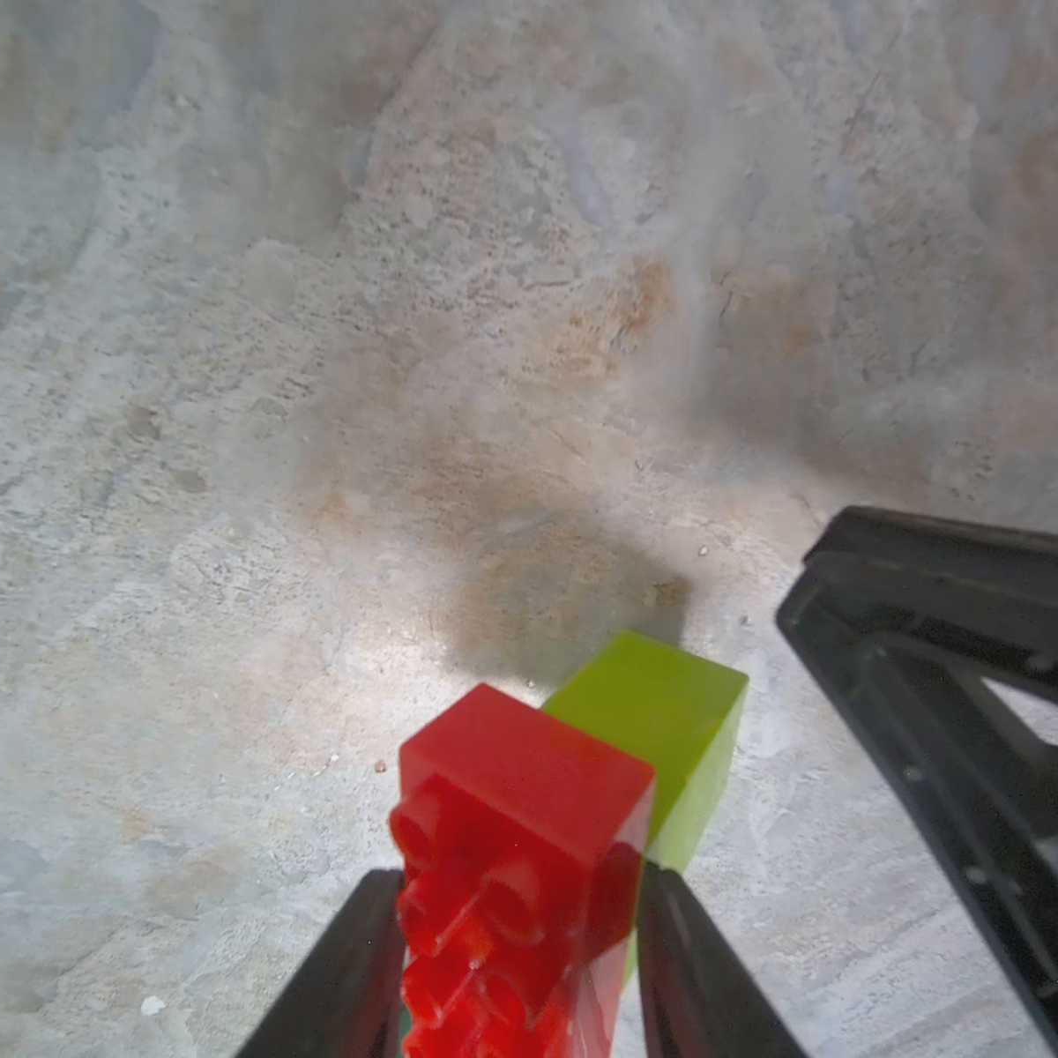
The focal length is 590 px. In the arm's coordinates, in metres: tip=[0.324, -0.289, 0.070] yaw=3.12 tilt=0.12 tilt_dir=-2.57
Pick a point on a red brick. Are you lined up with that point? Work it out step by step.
Red brick: pixel (529, 787)
Where the gripper would land: (528, 891)
Offset right in the image ≈ -0.001 m
Offset up in the image ≈ 0.025 m
Image right, in the arm's axes = (cos(yaw), sin(yaw)) = (cos(3.12), sin(3.12)) = (-1.000, 0.022)
Image up, in the arm's axes = (-sin(yaw), cos(yaw)) = (-0.022, -1.000)
Move = offset right × image right + offset up × image up = -0.001 × (-1.000, 0.022) + 0.025 × (-0.022, -1.000) = (0.000, -0.025) m
Goal = tip + move = (0.324, -0.289) + (0.000, -0.025) = (0.324, -0.314) m
Length of the move = √(0.000² + (-0.025)²) = 0.025 m
Lined up (within 0.02 m)? 0.025 ≥ 0.02, so no
